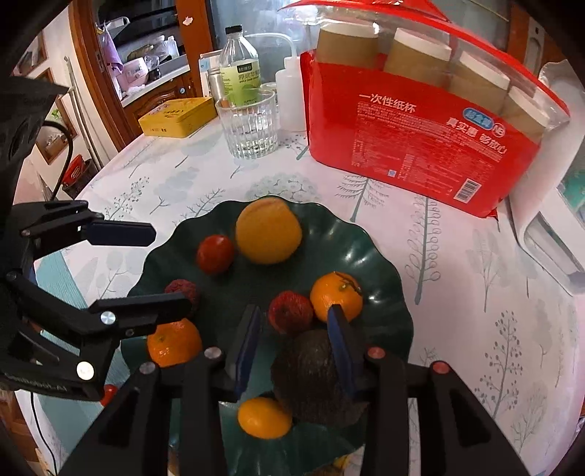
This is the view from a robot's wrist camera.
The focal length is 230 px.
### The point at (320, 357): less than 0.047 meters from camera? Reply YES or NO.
NO

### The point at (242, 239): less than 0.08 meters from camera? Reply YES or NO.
NO

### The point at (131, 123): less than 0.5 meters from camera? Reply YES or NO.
NO

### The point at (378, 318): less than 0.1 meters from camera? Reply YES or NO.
NO

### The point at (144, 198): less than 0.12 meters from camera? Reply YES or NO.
NO

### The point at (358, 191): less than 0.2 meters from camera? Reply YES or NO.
NO

